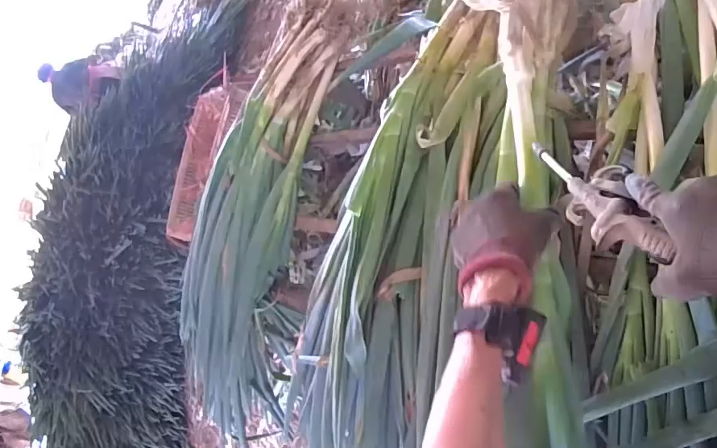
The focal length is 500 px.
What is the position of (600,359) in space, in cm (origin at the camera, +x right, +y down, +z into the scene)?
(26.5, 15.6, 49.6)

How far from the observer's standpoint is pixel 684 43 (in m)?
0.499

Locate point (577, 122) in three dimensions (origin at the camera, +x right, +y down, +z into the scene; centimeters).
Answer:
(27.5, -13.4, 58.6)

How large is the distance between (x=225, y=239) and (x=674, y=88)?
924 millimetres

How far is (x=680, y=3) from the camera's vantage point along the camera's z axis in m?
0.499

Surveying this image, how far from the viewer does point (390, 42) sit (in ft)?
2.942

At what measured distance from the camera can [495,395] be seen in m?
0.355

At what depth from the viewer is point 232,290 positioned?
3.543 feet

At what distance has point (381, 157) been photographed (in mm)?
682

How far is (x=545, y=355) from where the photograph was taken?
44.5 cm

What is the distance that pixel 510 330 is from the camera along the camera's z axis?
37.9 cm

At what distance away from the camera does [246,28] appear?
95.60 inches

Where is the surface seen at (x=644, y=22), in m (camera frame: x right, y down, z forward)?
(0.333, -0.261, 0.508)
